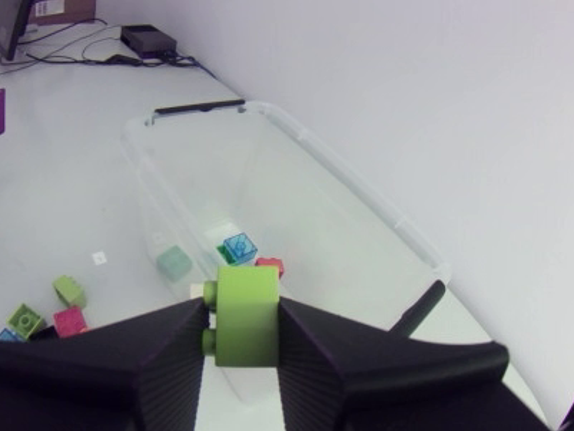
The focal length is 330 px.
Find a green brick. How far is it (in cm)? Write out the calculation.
Location: (245, 318)
Edge pixels: (241, 265), (241, 367)
Apparent span = 367 − 265 = 102 px
Physical span ≈ 3.1 cm
Distance = focal length × physical span ÷ apparent span = 330 × 3.1 ÷ 102 = 10.0 cm
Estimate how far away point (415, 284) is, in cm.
26.7
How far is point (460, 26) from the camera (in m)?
0.355
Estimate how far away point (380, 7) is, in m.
0.450
